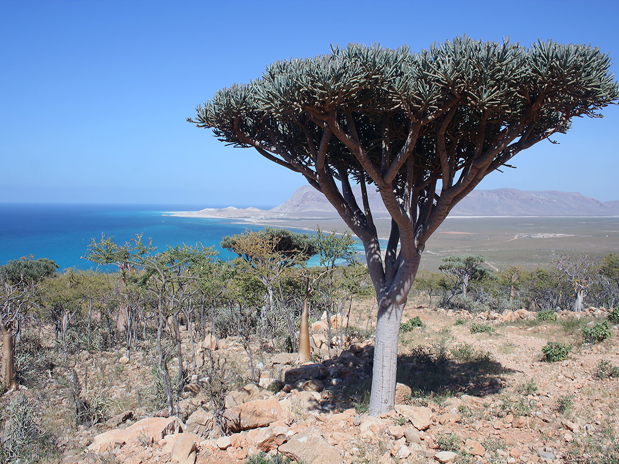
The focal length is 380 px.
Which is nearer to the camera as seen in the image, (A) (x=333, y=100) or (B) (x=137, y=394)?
(A) (x=333, y=100)

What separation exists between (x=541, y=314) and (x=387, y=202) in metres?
12.3

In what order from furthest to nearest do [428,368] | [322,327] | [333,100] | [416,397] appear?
[322,327] → [428,368] → [416,397] → [333,100]

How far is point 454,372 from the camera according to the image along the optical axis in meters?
8.92

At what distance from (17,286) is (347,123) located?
16499 millimetres

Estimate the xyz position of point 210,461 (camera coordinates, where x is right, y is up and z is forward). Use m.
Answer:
(-1.32, -3.08, 5.14)

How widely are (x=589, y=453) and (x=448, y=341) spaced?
25.5 feet

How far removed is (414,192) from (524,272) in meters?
26.6

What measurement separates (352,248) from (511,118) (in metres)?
10.1

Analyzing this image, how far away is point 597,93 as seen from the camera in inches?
194

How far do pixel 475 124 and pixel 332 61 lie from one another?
278 centimetres

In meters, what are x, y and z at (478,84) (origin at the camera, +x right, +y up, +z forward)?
(2.15, 1.88, 4.85)

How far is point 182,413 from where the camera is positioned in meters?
7.69

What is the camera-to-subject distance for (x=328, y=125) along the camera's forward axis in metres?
5.37

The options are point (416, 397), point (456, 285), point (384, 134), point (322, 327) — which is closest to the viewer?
point (384, 134)

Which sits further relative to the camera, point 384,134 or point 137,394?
point 137,394

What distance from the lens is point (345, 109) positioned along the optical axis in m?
5.56

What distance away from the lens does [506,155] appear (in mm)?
5986

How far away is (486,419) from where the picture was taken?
6089 millimetres

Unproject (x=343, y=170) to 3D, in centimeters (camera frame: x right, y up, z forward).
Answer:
(64, 117, 722)

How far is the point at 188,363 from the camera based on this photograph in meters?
11.7

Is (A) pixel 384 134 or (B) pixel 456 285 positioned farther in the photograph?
(B) pixel 456 285

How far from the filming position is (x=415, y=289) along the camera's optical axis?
3219 cm
